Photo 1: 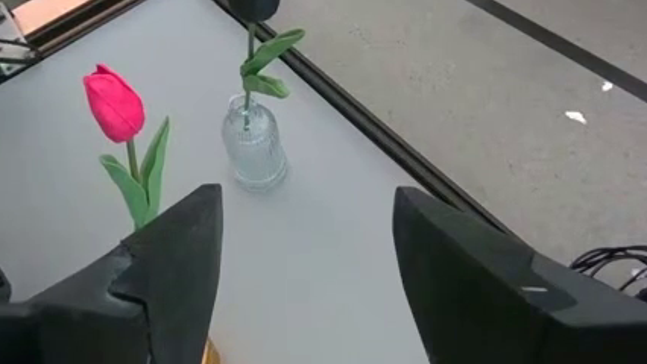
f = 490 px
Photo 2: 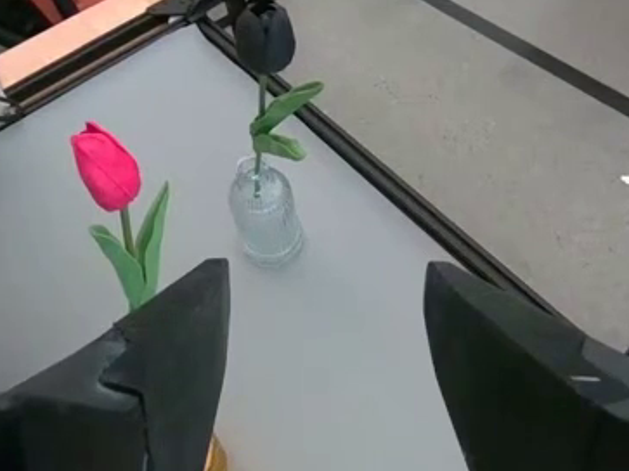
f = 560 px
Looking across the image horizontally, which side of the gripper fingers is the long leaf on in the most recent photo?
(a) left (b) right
a
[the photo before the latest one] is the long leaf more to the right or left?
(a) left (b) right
a
